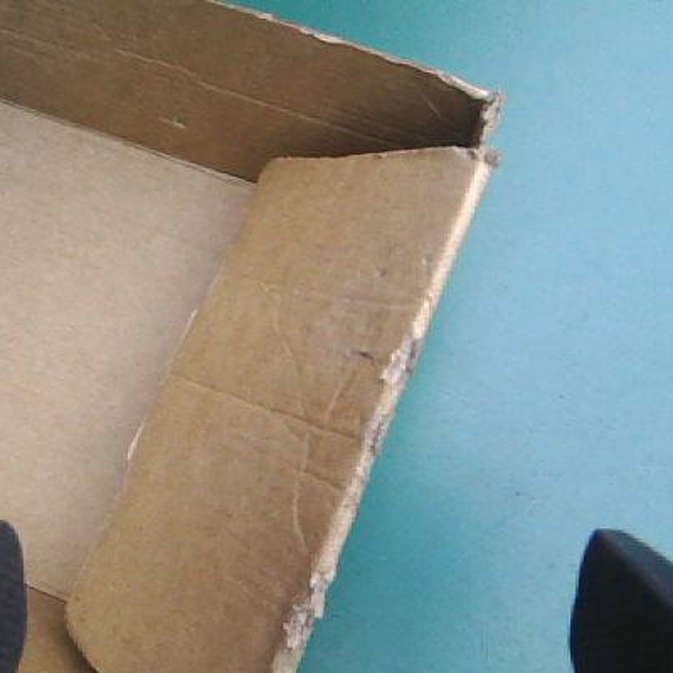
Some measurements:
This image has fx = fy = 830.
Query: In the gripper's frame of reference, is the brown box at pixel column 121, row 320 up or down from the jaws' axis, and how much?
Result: down 25 mm
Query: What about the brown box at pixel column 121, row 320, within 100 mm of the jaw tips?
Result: no
